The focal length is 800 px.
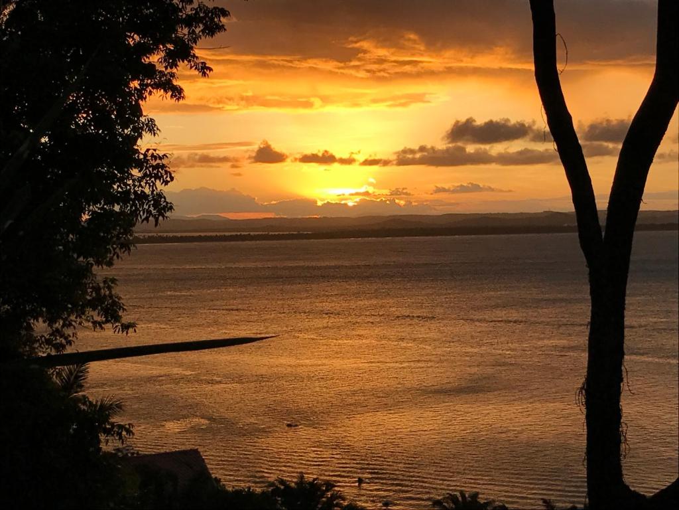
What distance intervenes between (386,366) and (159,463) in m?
52.9

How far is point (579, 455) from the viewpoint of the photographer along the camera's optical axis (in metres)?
47.5

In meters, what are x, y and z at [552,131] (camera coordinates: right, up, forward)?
(2.29, 1.32, 8.53)

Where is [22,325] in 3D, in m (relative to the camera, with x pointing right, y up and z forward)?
(-4.73, -1.04, 11.88)

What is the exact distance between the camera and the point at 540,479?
4372cm

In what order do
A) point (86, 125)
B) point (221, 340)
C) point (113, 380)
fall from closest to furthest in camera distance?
point (221, 340) < point (86, 125) < point (113, 380)

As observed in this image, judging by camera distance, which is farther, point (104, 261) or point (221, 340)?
point (104, 261)

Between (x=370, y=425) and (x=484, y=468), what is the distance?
11242 millimetres

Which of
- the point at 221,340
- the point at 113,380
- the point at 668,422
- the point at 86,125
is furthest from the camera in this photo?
the point at 113,380

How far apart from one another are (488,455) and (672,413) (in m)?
17.5

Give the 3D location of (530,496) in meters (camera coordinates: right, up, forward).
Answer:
(9.96, -12.55, 41.44)

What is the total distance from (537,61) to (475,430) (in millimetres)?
46959

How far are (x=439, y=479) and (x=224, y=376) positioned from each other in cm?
3153

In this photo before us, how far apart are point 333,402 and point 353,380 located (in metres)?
8.03

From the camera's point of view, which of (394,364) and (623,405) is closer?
(623,405)

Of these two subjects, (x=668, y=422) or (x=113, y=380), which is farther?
(x=113, y=380)

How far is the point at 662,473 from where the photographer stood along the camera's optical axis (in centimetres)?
4422

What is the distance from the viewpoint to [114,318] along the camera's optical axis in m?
16.1

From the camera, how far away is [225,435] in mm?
52500

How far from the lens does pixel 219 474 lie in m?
44.6

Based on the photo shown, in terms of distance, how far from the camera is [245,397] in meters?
63.2

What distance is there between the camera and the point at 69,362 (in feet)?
25.9

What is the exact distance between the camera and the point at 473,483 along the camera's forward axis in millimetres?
43500
